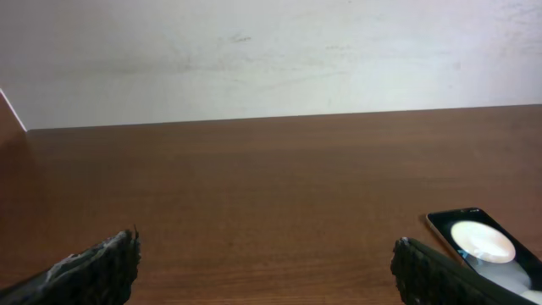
forward gap from the jaw tips along the tool axis to the phone = 0.139 metres
side offset from the fingertips to the phone = right 0.225 metres
required vertical gripper shift to the phone, wrist frame = down 0.142 metres
